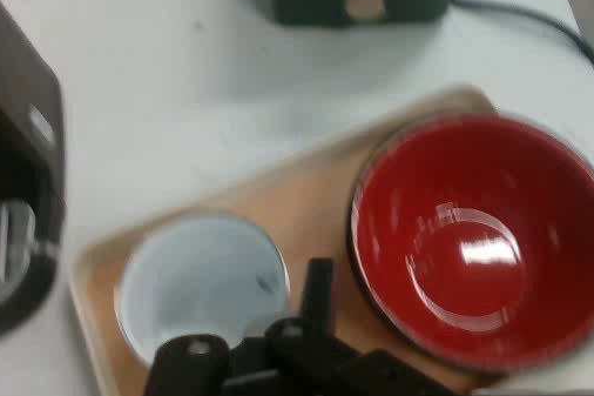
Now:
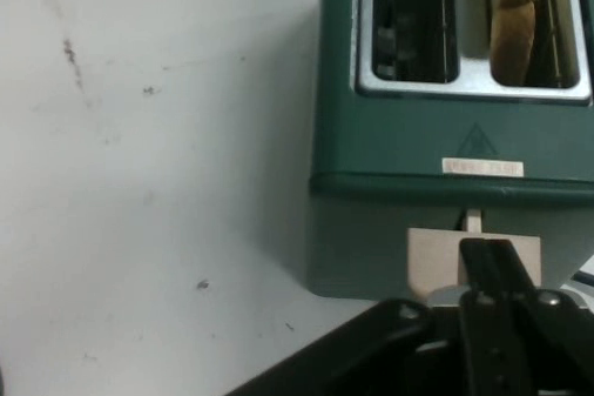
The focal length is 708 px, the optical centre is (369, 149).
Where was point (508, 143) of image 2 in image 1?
out of view
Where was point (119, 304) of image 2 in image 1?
[139, 39]
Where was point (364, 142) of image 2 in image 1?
out of view
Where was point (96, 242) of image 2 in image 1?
[119, 4]
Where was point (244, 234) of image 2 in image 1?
out of view
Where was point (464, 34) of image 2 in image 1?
out of view
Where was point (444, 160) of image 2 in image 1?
out of view
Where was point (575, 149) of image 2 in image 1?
out of view
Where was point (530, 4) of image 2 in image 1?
out of view
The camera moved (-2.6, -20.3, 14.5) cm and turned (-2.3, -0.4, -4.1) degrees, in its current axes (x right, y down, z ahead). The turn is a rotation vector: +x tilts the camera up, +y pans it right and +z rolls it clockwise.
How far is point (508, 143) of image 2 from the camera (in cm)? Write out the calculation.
Same point in image 1: out of view, so can't triangulate
Depth ≈ 27.1 cm
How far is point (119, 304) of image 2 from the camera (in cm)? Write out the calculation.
Same point in image 1: (139, 39)
Lens distortion: small
Corrected for the turn = (139, 39) rotated by (2.3, 0.4, 4.1) degrees = (152, -6)
Disparity in y = -6 - 304 = -310 px
Pixels from centre = -6 - 149 = -155 px
Depth = (focal length · move down - pixels from centre · move ahead) / disparity = (708 · (-20.3) - (-155) · 14.5) / (-310) = (-14372.4 - (-2247.5)) / (-310) = -12124.9 / (-310) = 39.1 cm
